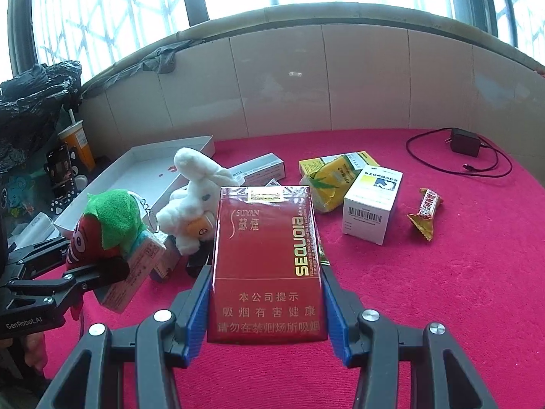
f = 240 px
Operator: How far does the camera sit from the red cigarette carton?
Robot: 10.0 centimetres from the camera.
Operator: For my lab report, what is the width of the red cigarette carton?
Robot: 5.0 centimetres wide.
